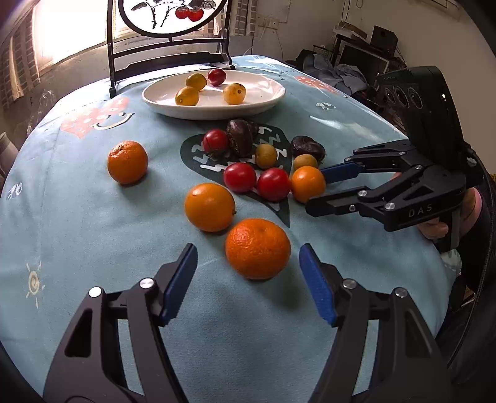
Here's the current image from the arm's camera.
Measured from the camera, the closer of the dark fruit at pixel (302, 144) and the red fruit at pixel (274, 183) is the red fruit.
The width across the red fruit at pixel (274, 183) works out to 3.0 centimetres.
